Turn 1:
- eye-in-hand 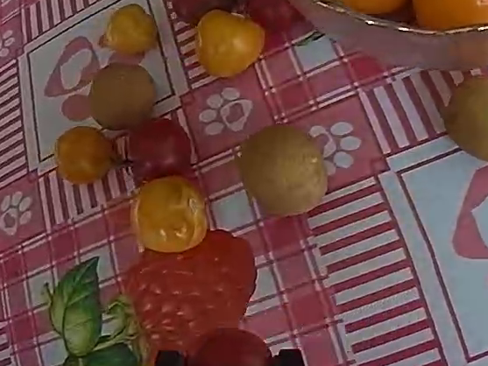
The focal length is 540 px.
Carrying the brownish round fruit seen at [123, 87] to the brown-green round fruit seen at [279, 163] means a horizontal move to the right in the frame.
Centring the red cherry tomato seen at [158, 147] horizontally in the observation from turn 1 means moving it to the right.
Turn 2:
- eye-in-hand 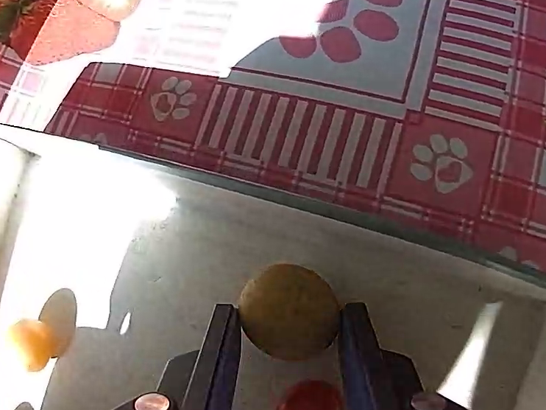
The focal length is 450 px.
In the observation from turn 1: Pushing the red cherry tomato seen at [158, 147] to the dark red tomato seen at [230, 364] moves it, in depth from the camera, closer
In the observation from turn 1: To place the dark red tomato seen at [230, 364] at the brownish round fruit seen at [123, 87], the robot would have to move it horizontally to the left in the image.
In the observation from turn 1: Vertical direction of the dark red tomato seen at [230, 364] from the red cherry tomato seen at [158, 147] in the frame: down
